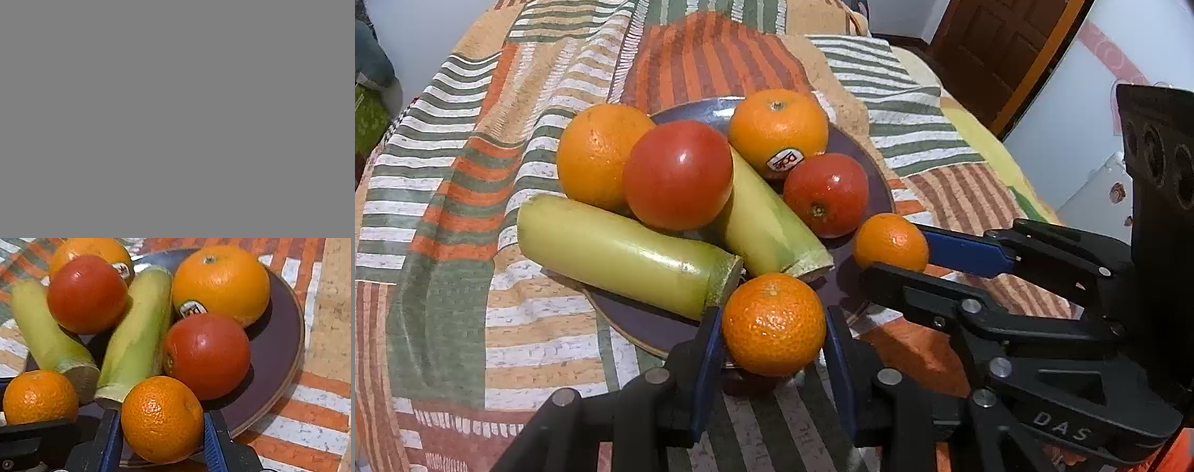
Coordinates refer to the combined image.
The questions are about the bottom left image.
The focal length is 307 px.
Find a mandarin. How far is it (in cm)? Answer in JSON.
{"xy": [161, 419], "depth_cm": 11.0}
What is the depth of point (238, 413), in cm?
14.6
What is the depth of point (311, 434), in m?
0.14
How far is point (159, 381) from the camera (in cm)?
12.1
